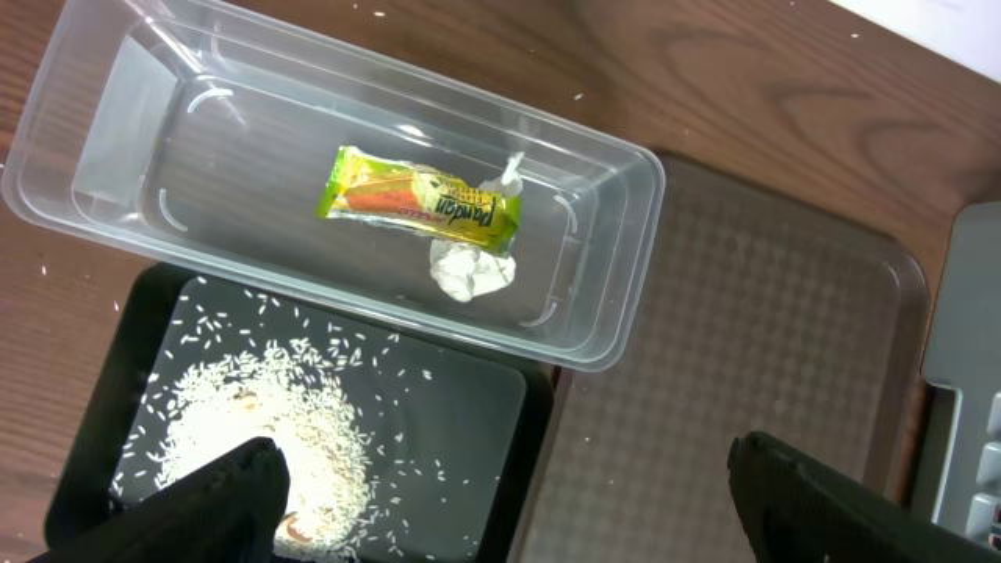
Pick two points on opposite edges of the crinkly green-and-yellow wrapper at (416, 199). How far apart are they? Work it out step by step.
Physical size: about 13.2 cm
Endpoints: (329, 180), (518, 221)
Apparent size = sqrt((518 - 329)^2 + (221 - 180)^2) = 193 px
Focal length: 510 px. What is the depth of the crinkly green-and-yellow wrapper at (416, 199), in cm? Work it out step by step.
Distance from the camera = focal length * physical size / apparent size = 510 * 13.2 / 193 = 34.9 cm
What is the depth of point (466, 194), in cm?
33.2
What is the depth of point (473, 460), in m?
0.371
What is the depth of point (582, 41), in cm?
40.3
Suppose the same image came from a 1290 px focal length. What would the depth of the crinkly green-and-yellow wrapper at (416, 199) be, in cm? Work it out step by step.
Distance from the camera = focal length * physical size / apparent size = 1290 * 13.2 / 193 = 88.2 cm
